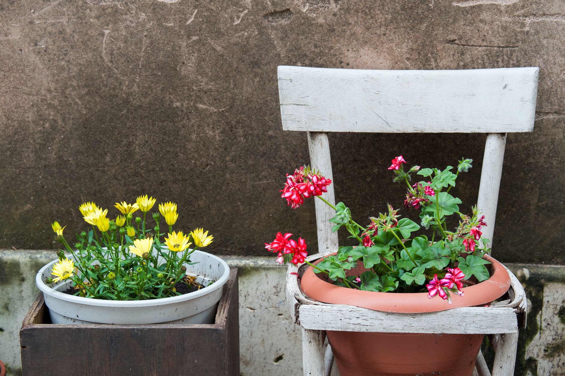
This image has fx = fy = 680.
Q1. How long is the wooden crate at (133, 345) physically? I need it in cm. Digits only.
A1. 33.7

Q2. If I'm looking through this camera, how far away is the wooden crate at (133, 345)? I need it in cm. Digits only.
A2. 105.5

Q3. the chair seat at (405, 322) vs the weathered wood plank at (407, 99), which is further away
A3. weathered wood plank

